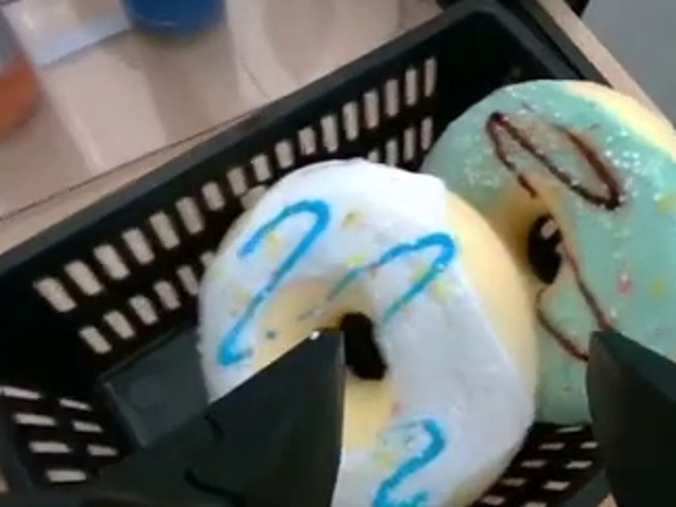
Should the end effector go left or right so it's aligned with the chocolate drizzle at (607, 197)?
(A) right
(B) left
A
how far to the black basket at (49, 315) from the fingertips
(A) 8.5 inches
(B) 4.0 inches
B
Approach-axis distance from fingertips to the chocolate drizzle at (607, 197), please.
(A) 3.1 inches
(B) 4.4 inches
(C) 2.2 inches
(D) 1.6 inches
D
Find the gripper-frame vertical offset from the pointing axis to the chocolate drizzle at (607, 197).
Up by 0.6 inches
